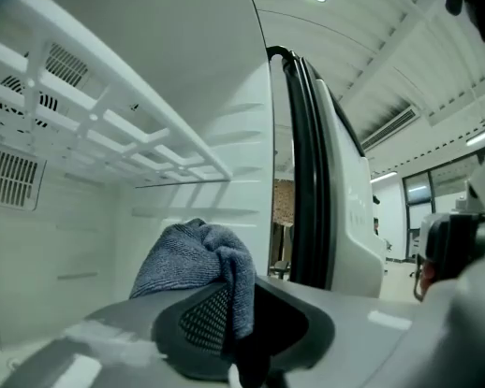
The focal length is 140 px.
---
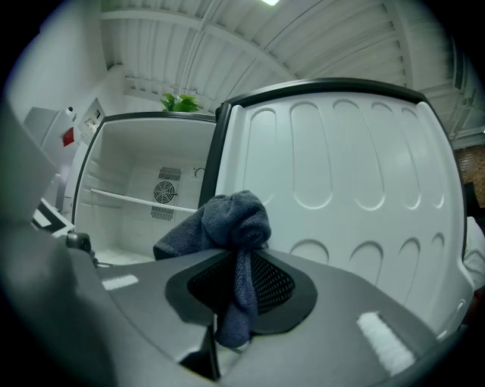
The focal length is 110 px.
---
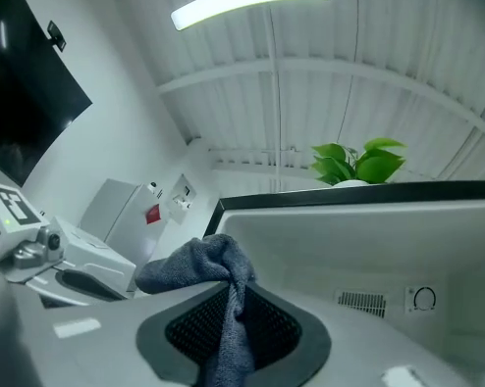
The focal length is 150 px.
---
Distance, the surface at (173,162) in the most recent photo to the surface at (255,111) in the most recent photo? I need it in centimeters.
About 134.0 centimeters, straight-line.
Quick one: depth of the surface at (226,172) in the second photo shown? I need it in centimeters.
I'd say 13.8 centimeters.
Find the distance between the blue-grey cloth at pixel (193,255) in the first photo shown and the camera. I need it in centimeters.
Looks like 9.0 centimeters.
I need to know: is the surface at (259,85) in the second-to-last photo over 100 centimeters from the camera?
yes
